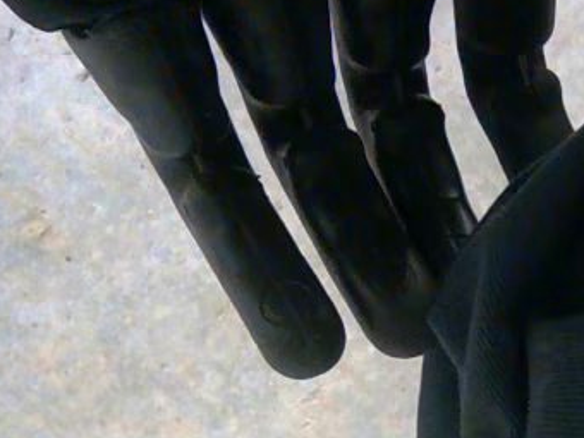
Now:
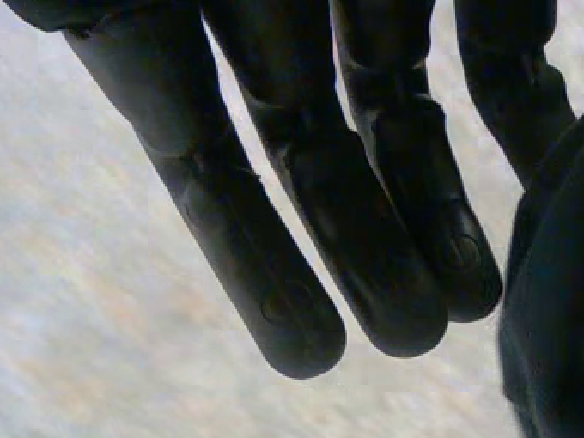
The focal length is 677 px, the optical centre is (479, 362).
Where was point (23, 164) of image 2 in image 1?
out of view
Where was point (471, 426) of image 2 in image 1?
[364, 391]
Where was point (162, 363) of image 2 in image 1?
[7, 300]
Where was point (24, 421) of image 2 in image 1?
out of view
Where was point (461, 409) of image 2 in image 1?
[353, 372]
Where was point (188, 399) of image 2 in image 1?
[37, 342]
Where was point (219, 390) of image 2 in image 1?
[75, 335]
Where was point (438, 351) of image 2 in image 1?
hidden
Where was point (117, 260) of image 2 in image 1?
out of view
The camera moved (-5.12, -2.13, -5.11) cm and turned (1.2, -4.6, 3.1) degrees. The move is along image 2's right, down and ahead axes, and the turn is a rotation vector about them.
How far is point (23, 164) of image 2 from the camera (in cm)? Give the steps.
Same point in image 1: out of view, so can't triangulate
Estimated depth ≈ 61.7 cm
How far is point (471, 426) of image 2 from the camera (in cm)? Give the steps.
Same point in image 1: (364, 391)
Lens distortion: small
Corrected for the turn = (364, 391) rotated by (-1.2, 4.6, -3.1) degrees = (421, 410)
Disparity in x = 421 − 471 = -50 px
Pixels from centre = 421 − 479 = -58 px
Depth = (focal length × move right − pixels from centre × move ahead) / disparity = (677 × (-5.12) − (-58) × (-5.11)) / (-50) = (-3466.24 − 296.38) / (-50) = -3762.62 / (-50) = 75.3 cm
